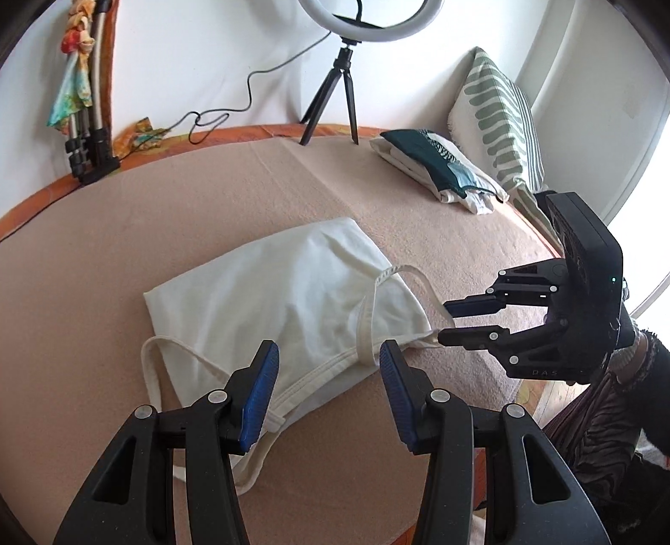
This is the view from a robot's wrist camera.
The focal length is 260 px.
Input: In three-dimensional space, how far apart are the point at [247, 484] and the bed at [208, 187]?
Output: 30.7 centimeters
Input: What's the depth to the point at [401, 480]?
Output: 13.8 centimeters
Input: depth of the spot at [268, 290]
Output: 18.5 centimeters
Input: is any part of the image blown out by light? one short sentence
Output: Yes, the area at the right edge is overexposed to white.
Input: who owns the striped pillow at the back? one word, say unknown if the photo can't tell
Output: Unknown
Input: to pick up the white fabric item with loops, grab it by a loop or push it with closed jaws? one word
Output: loop
